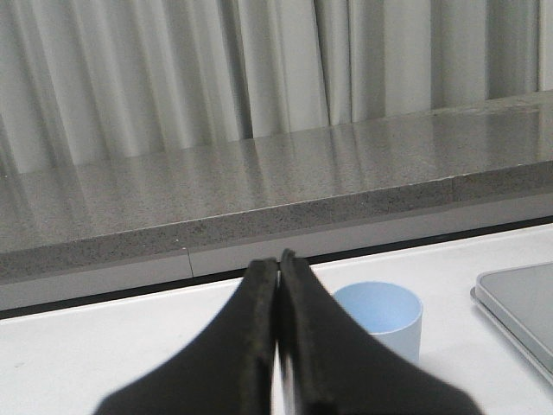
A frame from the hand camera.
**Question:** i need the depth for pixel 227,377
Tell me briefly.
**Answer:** Relative to the camera, pixel 227,377 sits at a depth of 64 millimeters.

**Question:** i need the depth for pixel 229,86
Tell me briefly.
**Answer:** Relative to the camera, pixel 229,86 sits at a depth of 1115 millimeters.

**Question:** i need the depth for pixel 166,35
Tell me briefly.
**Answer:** Relative to the camera, pixel 166,35 sits at a depth of 1062 millimeters.

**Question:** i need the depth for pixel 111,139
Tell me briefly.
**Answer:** Relative to the camera, pixel 111,139 sits at a depth of 1152 millimeters.

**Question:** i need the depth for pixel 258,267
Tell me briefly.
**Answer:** Relative to the camera, pixel 258,267 sits at a depth of 120 millimeters.

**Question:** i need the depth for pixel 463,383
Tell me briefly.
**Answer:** Relative to the camera, pixel 463,383 sits at a depth of 362 millimeters.

